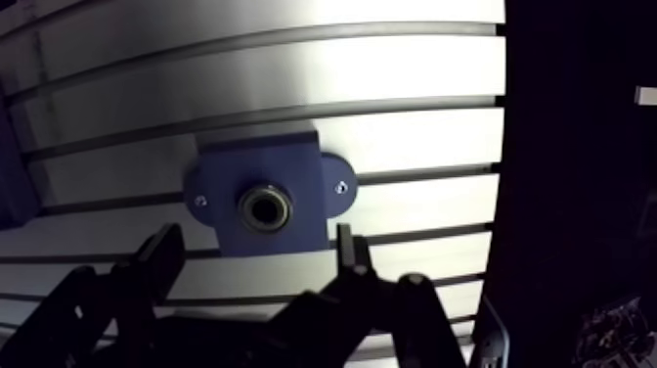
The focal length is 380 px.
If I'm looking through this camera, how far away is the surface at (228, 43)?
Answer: That's 0.218 m.
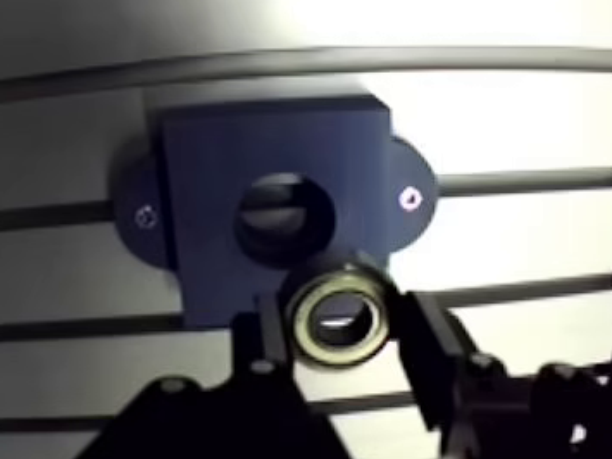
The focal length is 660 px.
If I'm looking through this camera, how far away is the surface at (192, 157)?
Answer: That's 0.210 m.
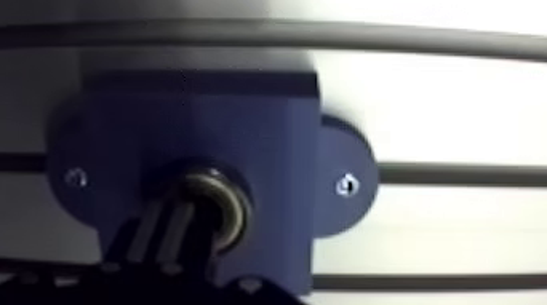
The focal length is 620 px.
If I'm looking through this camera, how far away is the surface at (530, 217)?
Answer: That's 0.226 m.
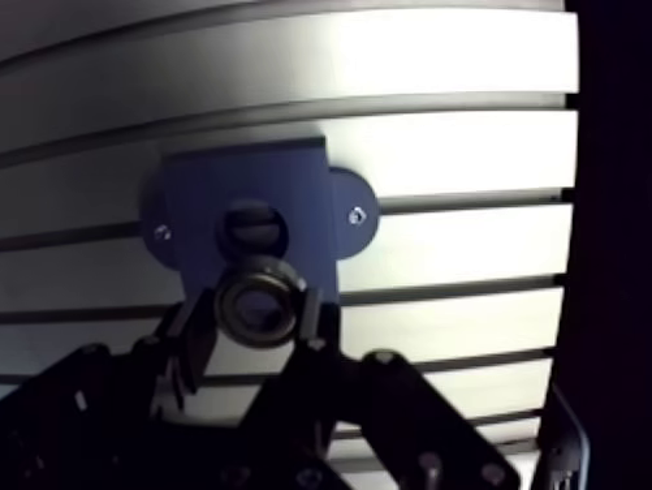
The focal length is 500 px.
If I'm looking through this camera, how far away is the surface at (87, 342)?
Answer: That's 0.278 m.
